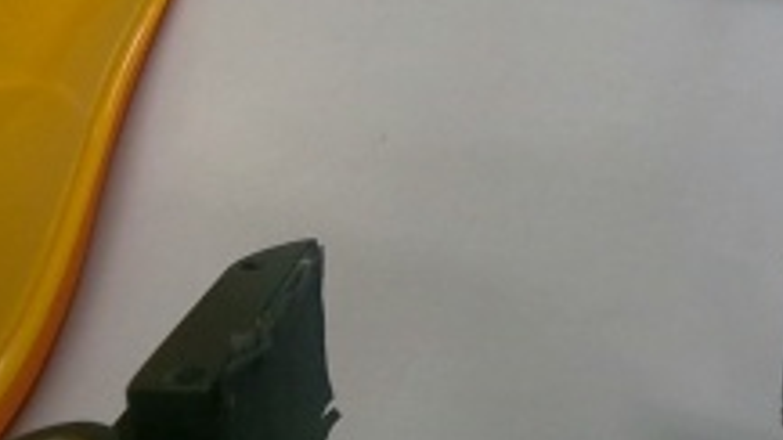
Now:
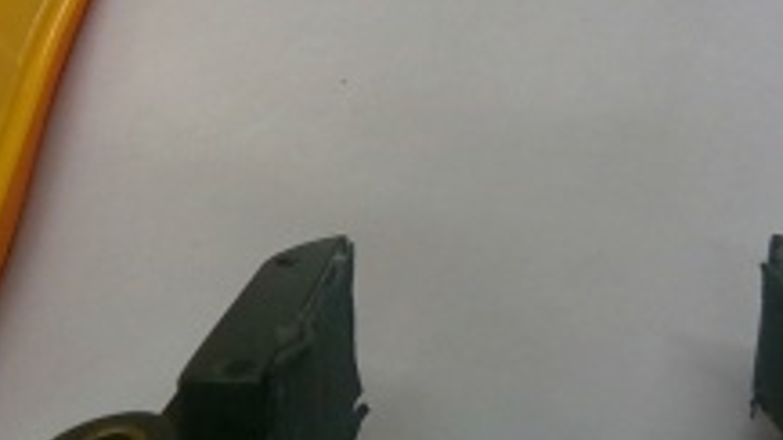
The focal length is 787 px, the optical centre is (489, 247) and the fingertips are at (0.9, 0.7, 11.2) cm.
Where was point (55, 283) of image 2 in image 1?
[118, 321]
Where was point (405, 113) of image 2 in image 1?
[442, 167]
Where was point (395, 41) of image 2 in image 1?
[432, 99]
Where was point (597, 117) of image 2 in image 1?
[621, 171]
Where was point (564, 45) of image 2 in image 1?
[591, 105]
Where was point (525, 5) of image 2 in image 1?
[554, 67]
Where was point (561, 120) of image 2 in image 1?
[587, 174]
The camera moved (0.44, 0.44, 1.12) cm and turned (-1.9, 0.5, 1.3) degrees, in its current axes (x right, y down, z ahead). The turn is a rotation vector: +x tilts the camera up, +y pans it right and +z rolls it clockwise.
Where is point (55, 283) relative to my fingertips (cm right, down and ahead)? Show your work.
In image 1: (118, 321)
Lens distortion: small
Corrected for the turn = (118, 321) rotated by (1.9, -0.5, -1.3) degrees = (112, 303)
Parallax in x = 112 - 55 = 57 px
Pixels from centre = 112 - 489 = -377 px
Depth = (focal length * move right - pixels from centre * move ahead) / parallax = (787 * 0.44 - (-377) * 1.12) / 57 = (346.28 - (-422.24)) / 57 = 768.52 / 57 = 13.5 cm
Right of the camera = (x - centre x) * depth / focal length = (55 - 489) * 13.5 / 787 = -7.4 cm
Down from the camera = (y - centre y) * depth / focal length = (283 - 247) * 13.5 / 787 = 0.6 cm
From the fingertips = (right, down, depth) - fingertips = (-7.4, 0.6, 13.5) - (0.9, 0.7, 11.2) = (-8.3, -0.1, 2.3) cm
Between the fingers? no
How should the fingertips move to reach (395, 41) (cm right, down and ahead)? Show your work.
In image 1: (432, 99)
Lens distortion: small
Corrected for the turn = (432, 99) rotated by (1.9, -0.5, -1.3) degrees = (421, 73)
Parallax in y = 73 - 41 = 32 px
Pixels from centre = 73 - 247 = -174 px
Depth = (focal length * move down - pixels from centre * move ahead) / parallax = (787 * 0.44 - (-174) * 1.12) / 32 = (346.28 - (-194.88)) / 32 = 541.16 / 32 = 16.9 cm
Right of the camera = (x - centre x) * depth / focal length = (395 - 489) * 16.9 / 787 = -2.0 cm
Down from the camera = (y - centre y) * depth / focal length = (41 - 247) * 16.9 / 787 = -4.4 cm
From the fingertips = (right, down, depth) - fingertips = (-2.0, -4.4, 16.9) - (0.9, 0.7, 11.2) = (-2.9, -5.1, 5.7) cm
Between the fingers? no
